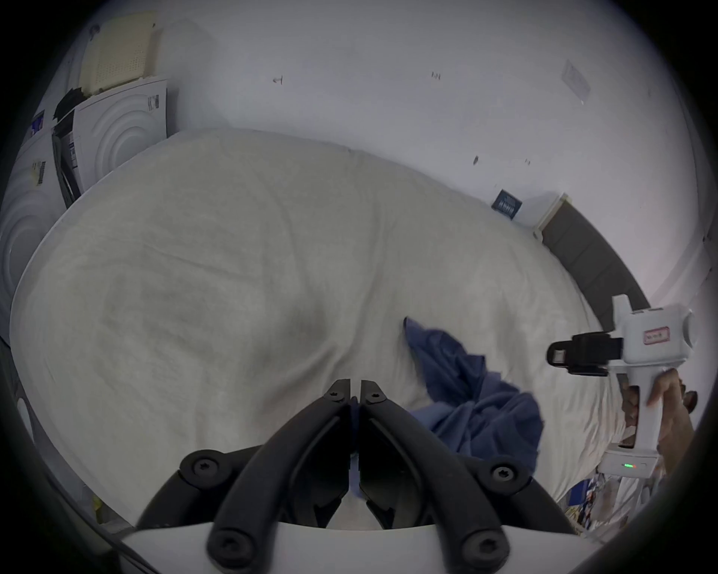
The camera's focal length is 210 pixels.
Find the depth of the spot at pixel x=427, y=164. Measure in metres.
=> 0.871 metres
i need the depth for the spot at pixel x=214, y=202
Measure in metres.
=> 0.326 metres
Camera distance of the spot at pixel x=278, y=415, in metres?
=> 0.175 metres
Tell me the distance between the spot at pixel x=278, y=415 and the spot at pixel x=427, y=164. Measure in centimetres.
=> 106.8 centimetres
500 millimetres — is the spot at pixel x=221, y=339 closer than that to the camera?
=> yes
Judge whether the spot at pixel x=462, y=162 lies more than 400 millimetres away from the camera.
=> yes
